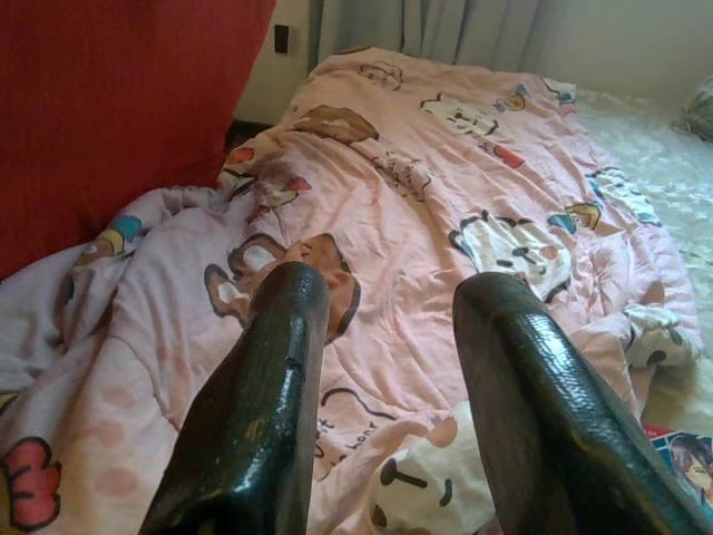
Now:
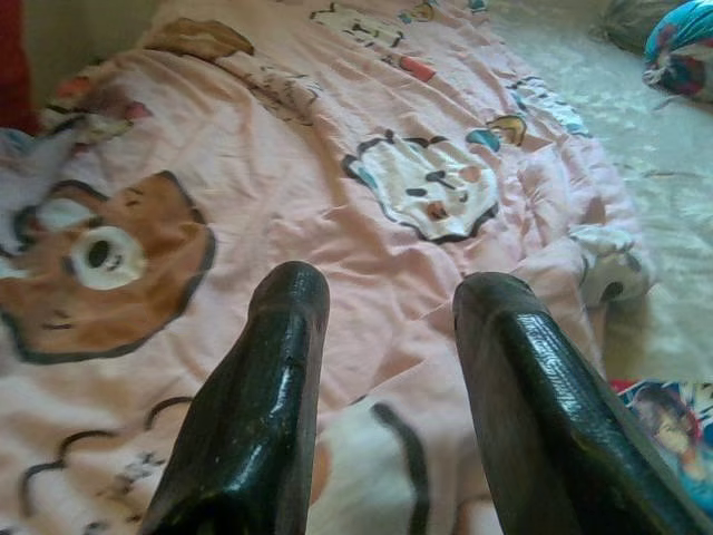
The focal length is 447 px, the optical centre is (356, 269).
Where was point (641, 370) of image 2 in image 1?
[680, 425]
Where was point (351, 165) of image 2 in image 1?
[456, 238]
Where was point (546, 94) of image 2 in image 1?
[622, 183]
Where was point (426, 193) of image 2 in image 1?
[512, 264]
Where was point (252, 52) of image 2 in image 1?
[377, 138]
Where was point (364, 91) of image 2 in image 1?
[465, 175]
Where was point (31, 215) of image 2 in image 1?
[238, 255]
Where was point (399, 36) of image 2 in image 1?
[494, 124]
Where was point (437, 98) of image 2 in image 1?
[524, 184]
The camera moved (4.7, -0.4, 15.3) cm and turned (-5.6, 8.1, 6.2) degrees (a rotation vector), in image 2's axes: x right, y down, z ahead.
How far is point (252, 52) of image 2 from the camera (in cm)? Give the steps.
In image 1: (377, 138)
Lens distortion: small
Without the rotation = (377, 138) rotated by (5.6, -8.1, -6.2) degrees = (296, 90)
Disparity in x = 296 - 252 = 44 px
Pixels from centre = 296 - 356 = -60 px
Depth = (focal length * move right - pixels from centre * move ahead) / disparity = (447 * 4.7 - (-60) * 15.3) / 44 = (2100.9 - (-918)) / 44 = 3018.9 / 44 = 68.6 cm
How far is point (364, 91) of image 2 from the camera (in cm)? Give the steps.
In image 1: (465, 175)
Lens distortion: small
Without the rotation = (465, 175) rotated by (5.6, -8.1, -6.2) degrees = (389, 123)
Disparity in y = 123 - 91 = 32 px
Pixels from centre = 123 - 269 = -146 px
Depth = (focal length * move down - pixels from centre * move ahead) / disparity = (447 * (-0.4) - (-146) * 15.3) / 32 = (-178.8 - (-2233.8)) / 32 = 2055 / 32 = 64.2 cm
